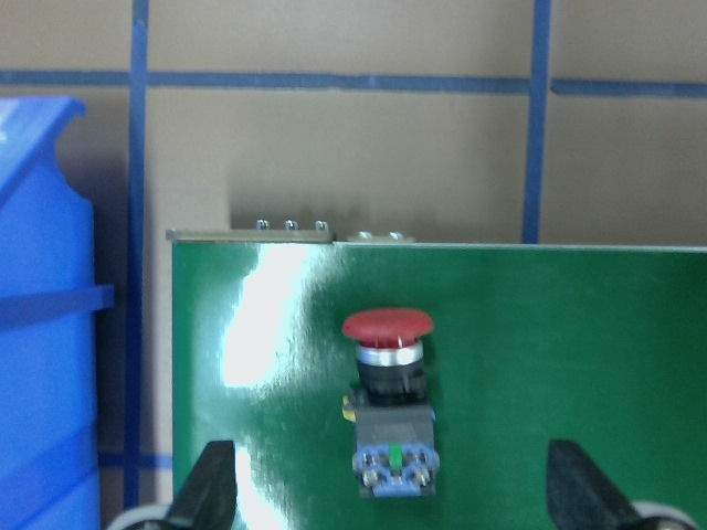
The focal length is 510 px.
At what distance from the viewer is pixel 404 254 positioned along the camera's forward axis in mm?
243

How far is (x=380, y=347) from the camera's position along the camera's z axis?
0.238 meters

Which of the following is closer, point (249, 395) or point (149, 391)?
point (249, 395)

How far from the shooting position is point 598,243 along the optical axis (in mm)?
305

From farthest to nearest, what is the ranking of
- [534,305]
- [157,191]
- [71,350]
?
[157,191]
[71,350]
[534,305]

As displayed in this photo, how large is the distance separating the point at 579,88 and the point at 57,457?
360mm

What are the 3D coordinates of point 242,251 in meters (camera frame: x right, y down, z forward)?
(-0.054, -0.008, 0.244)

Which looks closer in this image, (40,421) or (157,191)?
(40,421)

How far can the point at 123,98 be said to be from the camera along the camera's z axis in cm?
31.1

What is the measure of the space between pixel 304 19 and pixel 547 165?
16.8 centimetres

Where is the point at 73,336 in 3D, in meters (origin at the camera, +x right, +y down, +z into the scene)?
(-0.159, 0.039, 0.287)

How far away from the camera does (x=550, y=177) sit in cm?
30.4

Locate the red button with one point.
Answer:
[389,385]

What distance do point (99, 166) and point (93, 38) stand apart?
77mm

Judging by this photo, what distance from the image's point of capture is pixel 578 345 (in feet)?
0.802

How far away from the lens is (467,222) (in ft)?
1.008

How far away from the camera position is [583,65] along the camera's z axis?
0.300 metres

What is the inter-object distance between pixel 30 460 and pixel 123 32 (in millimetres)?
246
